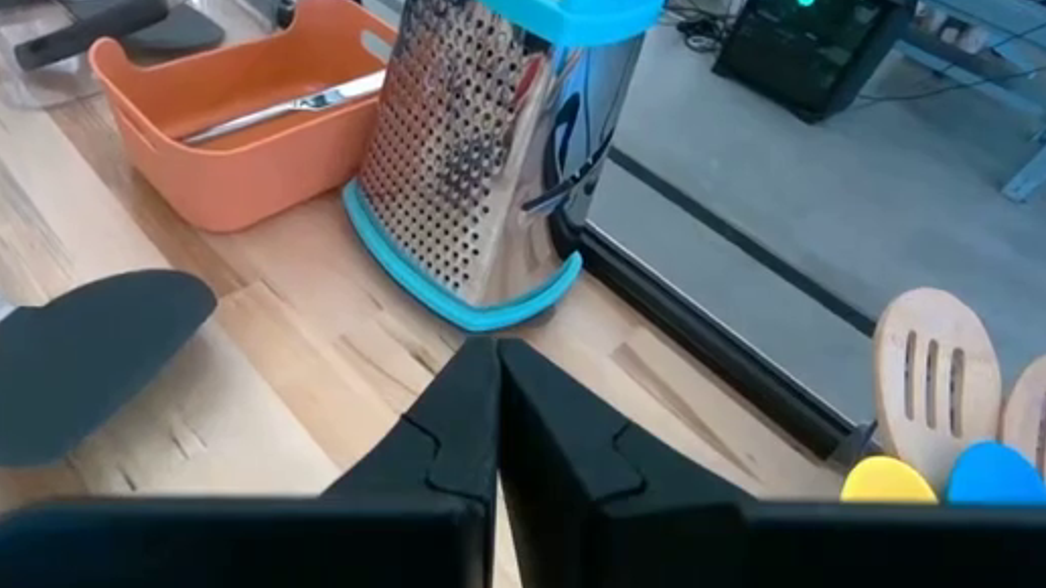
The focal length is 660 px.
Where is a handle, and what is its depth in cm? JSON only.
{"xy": [142, 9], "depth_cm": 50.1}
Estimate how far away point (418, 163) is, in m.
0.37
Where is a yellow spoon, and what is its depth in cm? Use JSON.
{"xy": [882, 481], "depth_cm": 26.5}
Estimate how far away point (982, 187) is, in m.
2.42
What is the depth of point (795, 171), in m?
2.27
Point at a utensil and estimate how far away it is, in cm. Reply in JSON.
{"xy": [935, 357], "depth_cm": 29.8}
